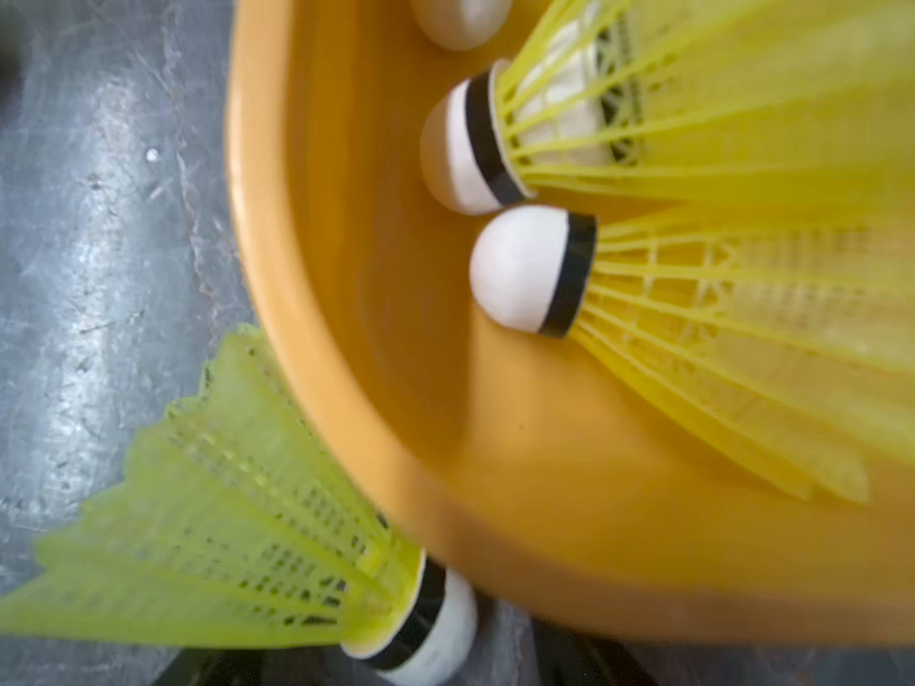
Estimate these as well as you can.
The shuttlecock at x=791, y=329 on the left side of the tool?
Nope.
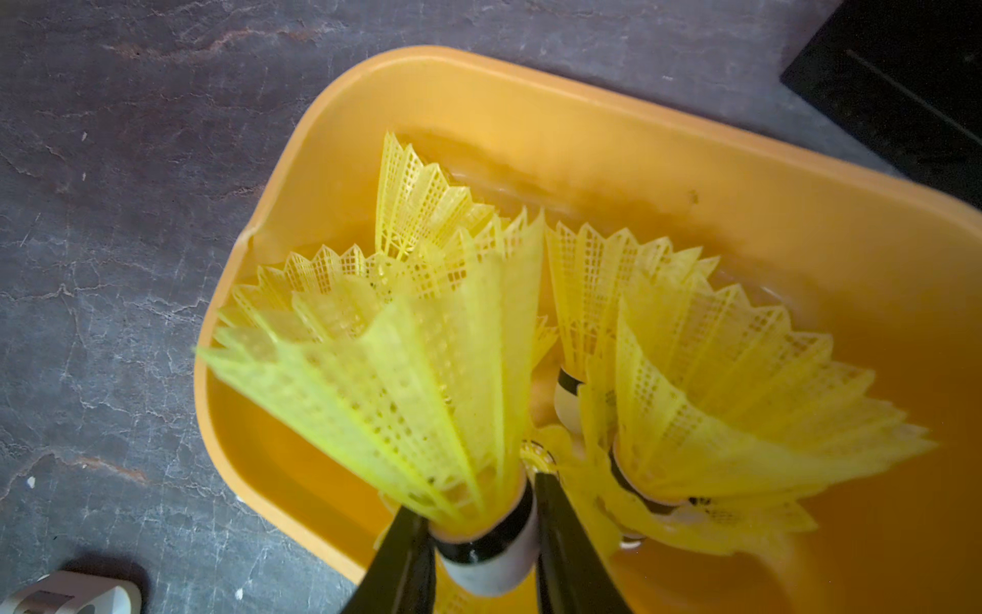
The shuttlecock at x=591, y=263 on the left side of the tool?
Nope.
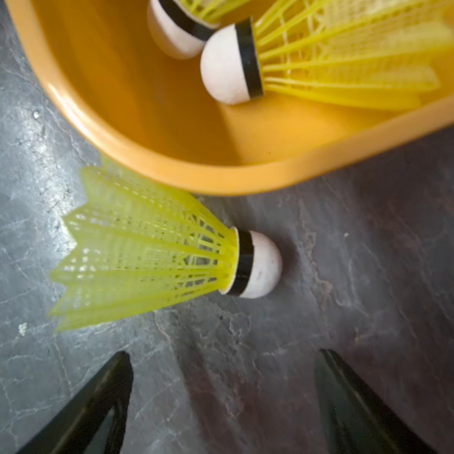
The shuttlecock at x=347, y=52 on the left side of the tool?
Nope.
